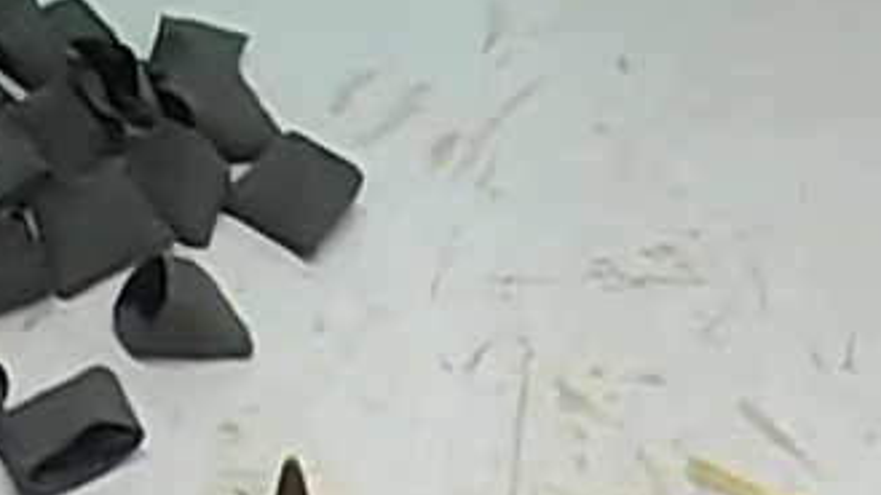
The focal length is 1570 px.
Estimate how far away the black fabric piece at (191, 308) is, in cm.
50.1
